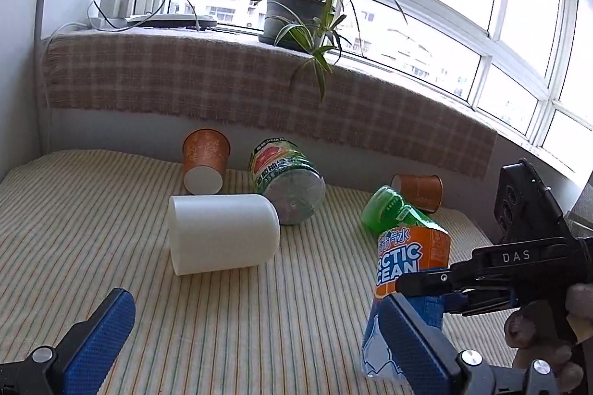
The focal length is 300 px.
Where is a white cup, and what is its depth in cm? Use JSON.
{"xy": [222, 237], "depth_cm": 25.0}
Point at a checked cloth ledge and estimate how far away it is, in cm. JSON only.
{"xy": [253, 79], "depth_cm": 42.6}
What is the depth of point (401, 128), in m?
0.481
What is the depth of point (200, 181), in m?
0.370
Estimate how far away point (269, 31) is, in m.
0.474
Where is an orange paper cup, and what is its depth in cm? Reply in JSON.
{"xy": [205, 158], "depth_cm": 36.5}
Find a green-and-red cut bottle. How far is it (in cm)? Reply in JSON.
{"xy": [289, 184], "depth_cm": 33.5}
